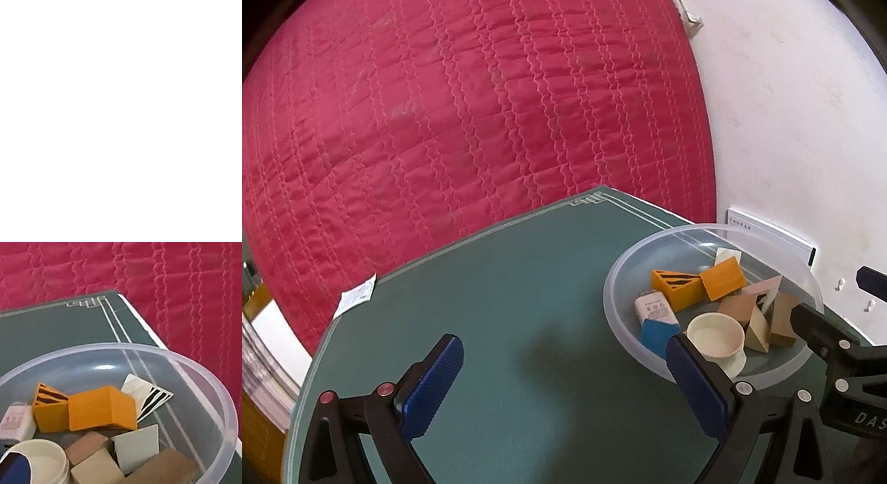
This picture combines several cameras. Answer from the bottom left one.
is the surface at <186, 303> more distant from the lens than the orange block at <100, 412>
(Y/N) Y
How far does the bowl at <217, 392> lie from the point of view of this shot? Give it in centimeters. 21.6 cm
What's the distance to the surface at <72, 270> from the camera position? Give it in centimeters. 63.6 cm
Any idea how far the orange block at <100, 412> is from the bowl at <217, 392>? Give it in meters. 0.095 m
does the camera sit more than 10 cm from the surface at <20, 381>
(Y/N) Y
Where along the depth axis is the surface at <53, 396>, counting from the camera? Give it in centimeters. 24.6 cm
